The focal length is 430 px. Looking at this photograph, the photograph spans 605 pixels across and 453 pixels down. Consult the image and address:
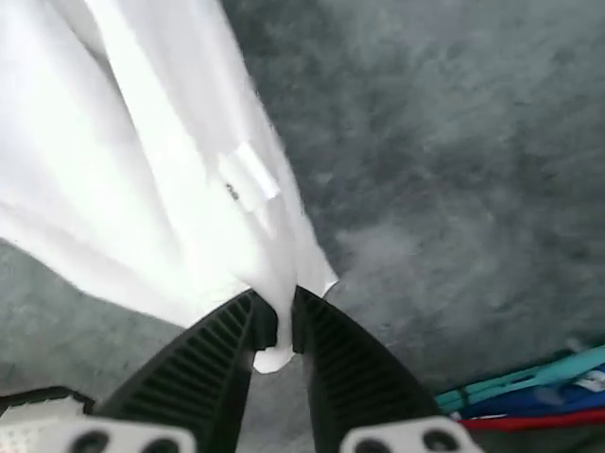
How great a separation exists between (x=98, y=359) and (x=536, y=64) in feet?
0.82

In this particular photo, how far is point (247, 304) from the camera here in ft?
0.40

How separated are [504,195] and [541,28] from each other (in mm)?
62

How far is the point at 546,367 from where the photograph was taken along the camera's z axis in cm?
20.7

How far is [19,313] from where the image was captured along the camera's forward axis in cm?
22.2

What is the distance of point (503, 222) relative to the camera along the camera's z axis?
0.585ft

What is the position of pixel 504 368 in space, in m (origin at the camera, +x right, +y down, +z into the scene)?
(0.098, 0.072, 0.217)

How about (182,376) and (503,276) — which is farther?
(503,276)

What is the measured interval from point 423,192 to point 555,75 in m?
0.06

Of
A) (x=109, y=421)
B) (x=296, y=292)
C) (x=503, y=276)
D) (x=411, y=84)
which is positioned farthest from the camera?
(x=503, y=276)

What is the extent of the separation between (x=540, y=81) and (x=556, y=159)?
3.2cm

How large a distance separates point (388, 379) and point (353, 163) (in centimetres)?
9.9

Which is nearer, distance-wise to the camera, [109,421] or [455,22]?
[109,421]

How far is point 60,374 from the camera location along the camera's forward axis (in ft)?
0.80

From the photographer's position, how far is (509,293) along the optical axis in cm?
19.6

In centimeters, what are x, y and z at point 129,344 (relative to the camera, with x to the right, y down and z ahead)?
(-9.7, 6.3, 22.8)

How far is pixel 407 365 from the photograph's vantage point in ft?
0.73

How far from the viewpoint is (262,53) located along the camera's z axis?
0.15 m

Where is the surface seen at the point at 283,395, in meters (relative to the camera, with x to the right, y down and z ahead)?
(-0.016, 0.095, 0.239)

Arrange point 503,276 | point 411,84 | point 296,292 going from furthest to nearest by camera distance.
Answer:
point 503,276 > point 411,84 > point 296,292

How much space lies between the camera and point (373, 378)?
9.2 cm

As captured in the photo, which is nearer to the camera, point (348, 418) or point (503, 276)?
point (348, 418)

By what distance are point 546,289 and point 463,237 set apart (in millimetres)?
48
